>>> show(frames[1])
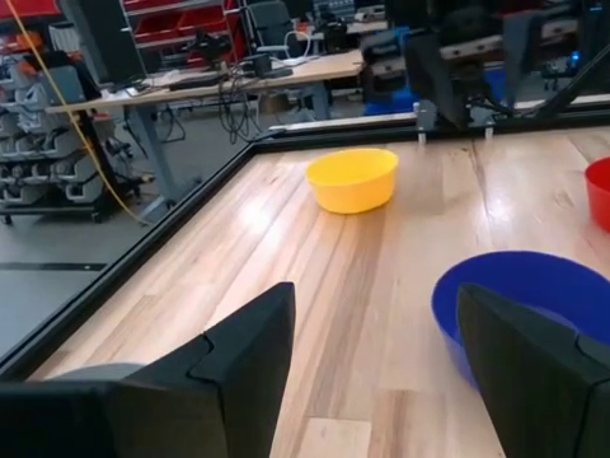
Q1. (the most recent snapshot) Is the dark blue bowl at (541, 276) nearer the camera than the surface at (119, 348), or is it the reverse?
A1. the dark blue bowl at (541, 276)

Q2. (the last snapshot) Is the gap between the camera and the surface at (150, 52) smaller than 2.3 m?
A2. no

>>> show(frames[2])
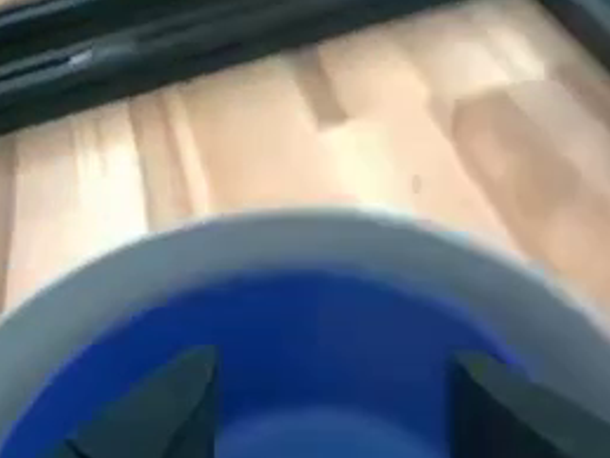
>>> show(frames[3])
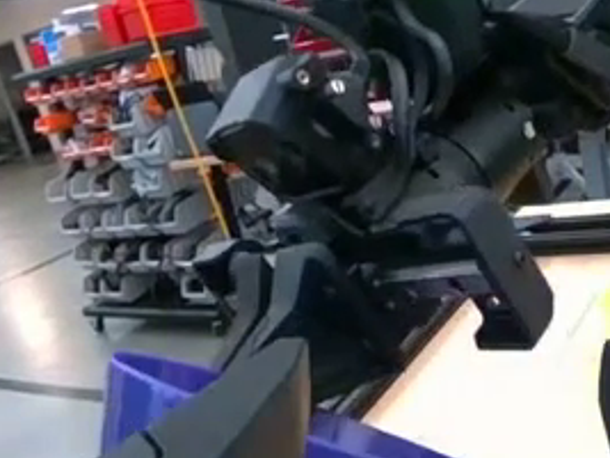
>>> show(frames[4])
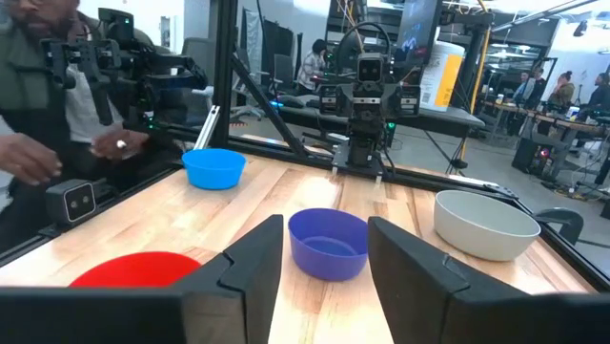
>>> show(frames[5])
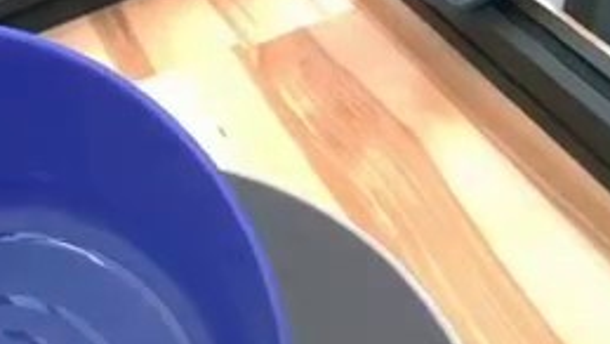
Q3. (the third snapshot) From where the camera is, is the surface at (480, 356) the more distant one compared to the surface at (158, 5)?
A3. no

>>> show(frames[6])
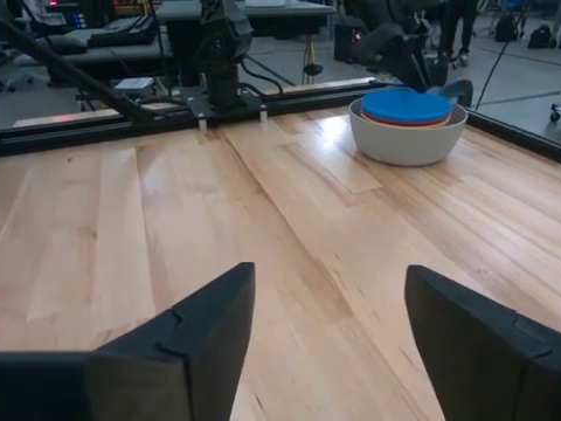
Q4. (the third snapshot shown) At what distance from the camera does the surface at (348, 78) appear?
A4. about 0.270 m

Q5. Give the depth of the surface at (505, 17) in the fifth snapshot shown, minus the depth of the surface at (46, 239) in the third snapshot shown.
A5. -5.263 m

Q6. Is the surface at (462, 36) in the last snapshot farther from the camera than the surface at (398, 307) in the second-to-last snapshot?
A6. yes

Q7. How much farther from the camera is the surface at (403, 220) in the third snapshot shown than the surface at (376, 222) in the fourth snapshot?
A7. 0.128 m

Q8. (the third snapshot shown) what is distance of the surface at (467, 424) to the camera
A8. about 0.528 m

